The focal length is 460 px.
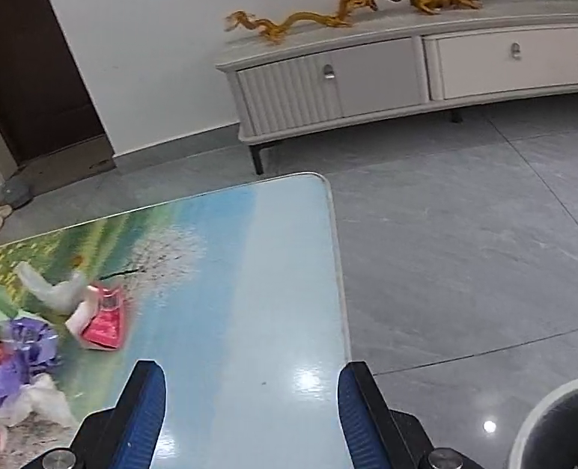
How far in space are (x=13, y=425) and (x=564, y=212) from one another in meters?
1.248

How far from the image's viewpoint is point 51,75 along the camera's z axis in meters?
2.218

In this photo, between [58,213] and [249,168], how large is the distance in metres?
0.854

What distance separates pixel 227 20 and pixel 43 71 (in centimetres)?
143.5

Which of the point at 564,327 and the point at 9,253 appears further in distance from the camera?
the point at 564,327

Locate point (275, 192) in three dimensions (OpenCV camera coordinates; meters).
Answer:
(-0.016, -0.048, 0.525)

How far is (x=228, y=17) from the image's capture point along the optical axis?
1.387 meters

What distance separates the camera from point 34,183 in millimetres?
2144

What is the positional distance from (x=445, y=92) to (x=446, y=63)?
4.04 inches

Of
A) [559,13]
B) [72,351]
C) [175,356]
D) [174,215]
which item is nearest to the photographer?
[175,356]

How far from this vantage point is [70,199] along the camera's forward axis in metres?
1.842

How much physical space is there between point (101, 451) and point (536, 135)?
1.641m

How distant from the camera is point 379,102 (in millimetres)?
1429

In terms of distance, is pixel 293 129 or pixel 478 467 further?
pixel 293 129

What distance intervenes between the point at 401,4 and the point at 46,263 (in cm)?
143.3

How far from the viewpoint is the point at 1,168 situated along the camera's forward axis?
236.0 cm

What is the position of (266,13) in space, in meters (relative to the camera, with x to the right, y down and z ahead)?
(-0.066, -0.791, 1.509)

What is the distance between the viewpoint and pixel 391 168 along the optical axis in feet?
4.635

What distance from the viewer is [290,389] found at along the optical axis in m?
0.312

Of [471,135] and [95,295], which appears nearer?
[95,295]

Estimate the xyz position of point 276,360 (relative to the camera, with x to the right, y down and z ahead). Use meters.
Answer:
(-0.009, 0.094, 0.336)

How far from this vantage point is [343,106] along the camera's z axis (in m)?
1.431

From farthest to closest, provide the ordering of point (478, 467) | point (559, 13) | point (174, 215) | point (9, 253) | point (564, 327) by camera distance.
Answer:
1. point (559, 13)
2. point (564, 327)
3. point (9, 253)
4. point (174, 215)
5. point (478, 467)
